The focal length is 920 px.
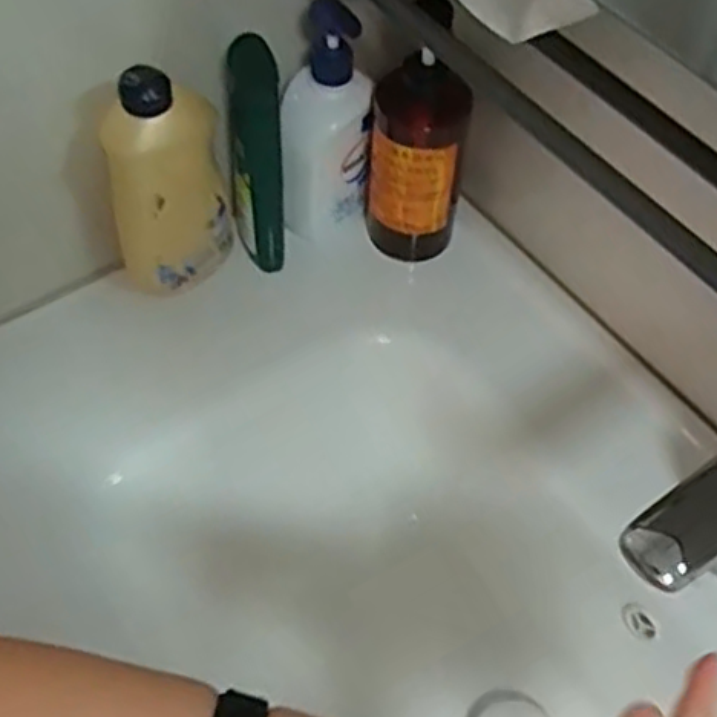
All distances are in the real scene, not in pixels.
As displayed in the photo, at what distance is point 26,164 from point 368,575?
0.397 m

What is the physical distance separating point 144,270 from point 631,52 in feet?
1.321

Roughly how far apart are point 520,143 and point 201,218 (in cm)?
26.8

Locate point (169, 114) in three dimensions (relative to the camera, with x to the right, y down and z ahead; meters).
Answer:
(-0.122, -0.159, 0.606)

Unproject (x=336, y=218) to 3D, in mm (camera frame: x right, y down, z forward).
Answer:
(-18, -115, 759)

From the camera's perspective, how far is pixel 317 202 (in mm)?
750

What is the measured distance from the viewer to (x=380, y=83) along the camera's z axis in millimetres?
688

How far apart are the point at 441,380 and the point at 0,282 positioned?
35.6 centimetres

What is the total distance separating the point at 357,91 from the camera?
2.273ft

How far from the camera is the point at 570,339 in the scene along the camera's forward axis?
0.706m

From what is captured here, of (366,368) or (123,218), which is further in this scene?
(366,368)

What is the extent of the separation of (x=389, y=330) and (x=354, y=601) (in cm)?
21.6

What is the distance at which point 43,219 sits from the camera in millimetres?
719

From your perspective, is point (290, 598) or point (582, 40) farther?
point (290, 598)

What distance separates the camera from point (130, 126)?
1.992 feet

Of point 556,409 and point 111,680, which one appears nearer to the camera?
point 111,680

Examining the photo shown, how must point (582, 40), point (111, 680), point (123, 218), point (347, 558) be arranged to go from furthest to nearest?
point (347, 558)
point (123, 218)
point (582, 40)
point (111, 680)

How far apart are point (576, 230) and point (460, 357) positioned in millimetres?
165

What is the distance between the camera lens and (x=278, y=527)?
72.0 cm

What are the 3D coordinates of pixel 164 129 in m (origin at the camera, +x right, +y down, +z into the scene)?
(-0.126, -0.150, 0.610)

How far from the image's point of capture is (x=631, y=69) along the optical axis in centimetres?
43.6

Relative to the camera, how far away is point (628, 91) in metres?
0.452

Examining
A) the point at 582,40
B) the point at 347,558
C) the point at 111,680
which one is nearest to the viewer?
the point at 111,680
